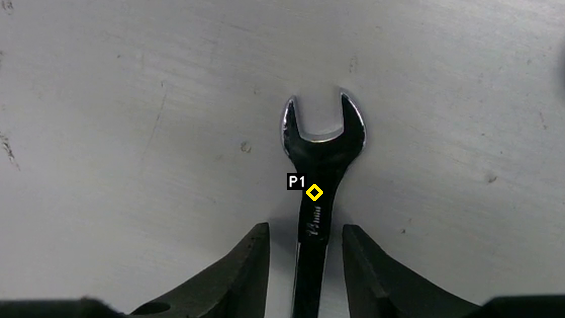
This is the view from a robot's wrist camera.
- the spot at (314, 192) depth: 0.141 m
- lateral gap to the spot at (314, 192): 0.003 m to the right
